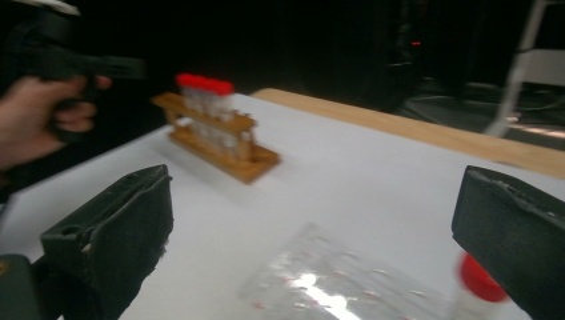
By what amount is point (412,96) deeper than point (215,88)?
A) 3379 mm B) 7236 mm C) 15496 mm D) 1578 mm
D
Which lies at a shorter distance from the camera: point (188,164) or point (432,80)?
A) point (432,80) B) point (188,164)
B
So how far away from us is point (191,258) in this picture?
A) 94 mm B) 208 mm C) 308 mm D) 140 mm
C
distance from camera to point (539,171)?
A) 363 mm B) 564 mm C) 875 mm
A
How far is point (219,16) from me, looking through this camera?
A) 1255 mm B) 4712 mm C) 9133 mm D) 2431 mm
A
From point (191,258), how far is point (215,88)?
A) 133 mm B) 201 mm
B
